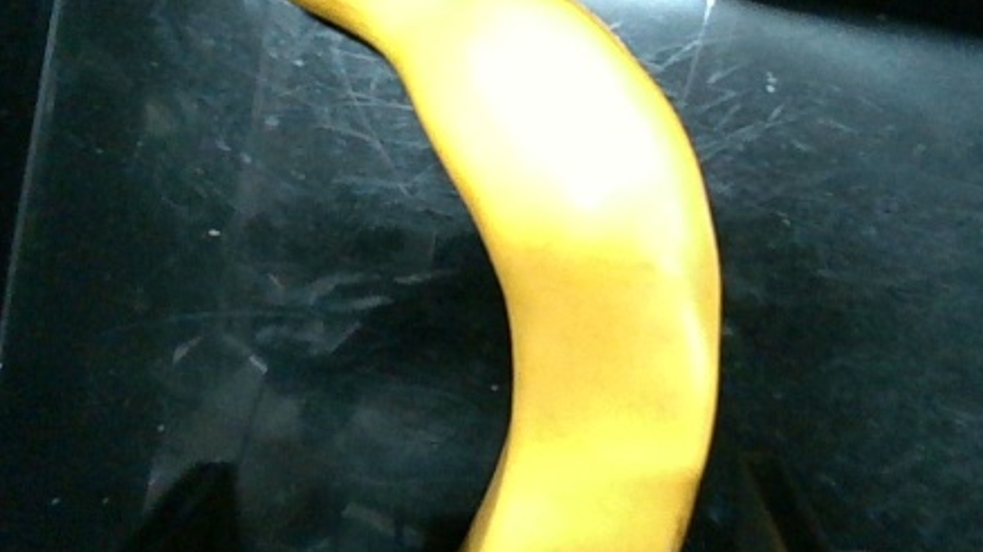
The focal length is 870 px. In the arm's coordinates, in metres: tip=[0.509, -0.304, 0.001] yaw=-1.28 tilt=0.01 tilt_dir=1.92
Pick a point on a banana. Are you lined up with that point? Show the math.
Banana: at (584, 252)
Where the gripper would land: (491, 479)
Offset right in the image ≈ 0.017 m
Offset up in the image ≈ 0.048 m
Image right, in the arm's axes = (cos(yaw), sin(yaw)) = (cos(-1.28), sin(-1.28)) = (0.287, -0.958)
Image up, in the arm's axes = (-sin(yaw), cos(yaw)) = (0.958, 0.287)
Move = offset right * image right + offset up * image up = 0.017 * (0.287, -0.958) + 0.048 * (0.958, 0.287) = (0.051, -0.003) m
Goal = tip + move = (0.509, -0.304) + (0.051, -0.003) = (0.560, -0.307) m
Distance to move = sqrt(0.051^2 + (-0.003)^2) = 0.051 m
Lined up (within 0.02 m)? 0.051 >= 0.02, so no
